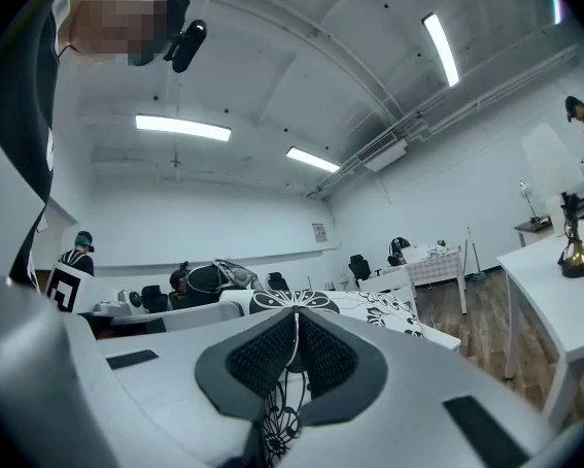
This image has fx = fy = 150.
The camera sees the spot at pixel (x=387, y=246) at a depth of 3.3 meters.
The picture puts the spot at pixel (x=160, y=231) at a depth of 2.2 meters.
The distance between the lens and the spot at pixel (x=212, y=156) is 2.6 meters.
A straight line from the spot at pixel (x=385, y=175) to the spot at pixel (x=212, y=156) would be 3.8 meters long.
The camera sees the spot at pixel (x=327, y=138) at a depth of 2.8 meters.
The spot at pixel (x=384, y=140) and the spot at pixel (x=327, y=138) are 1.2 meters apart.
